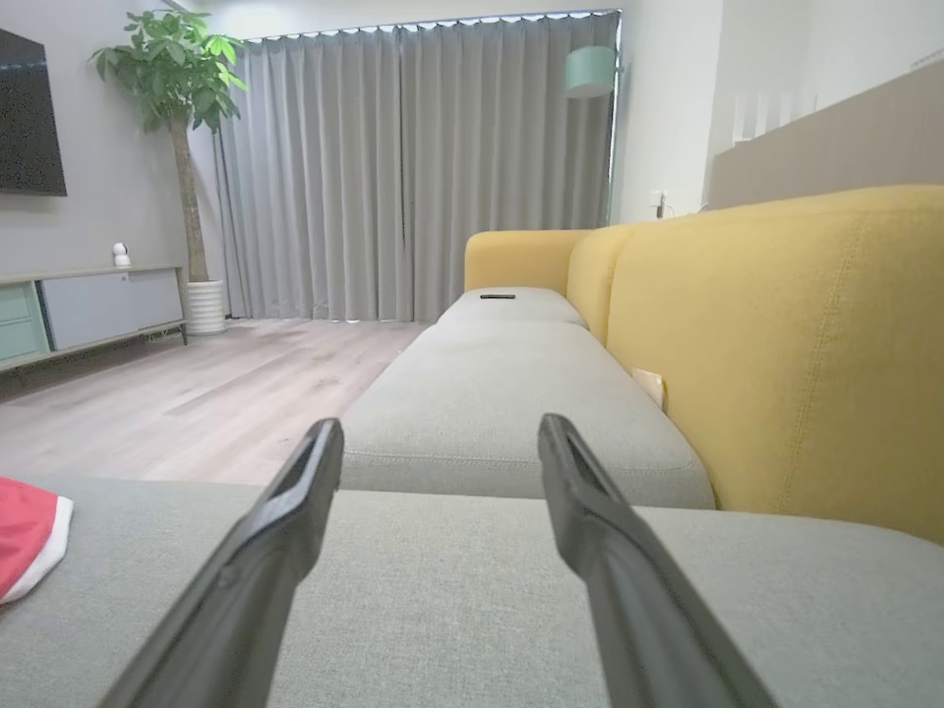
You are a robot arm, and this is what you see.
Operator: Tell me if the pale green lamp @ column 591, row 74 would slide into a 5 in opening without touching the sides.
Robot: nope
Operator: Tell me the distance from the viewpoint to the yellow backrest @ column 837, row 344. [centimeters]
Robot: 49.0
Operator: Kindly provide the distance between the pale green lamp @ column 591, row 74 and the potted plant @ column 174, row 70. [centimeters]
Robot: 247.0
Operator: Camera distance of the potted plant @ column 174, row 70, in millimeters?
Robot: 2828
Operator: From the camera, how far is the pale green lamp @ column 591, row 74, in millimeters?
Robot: 2794
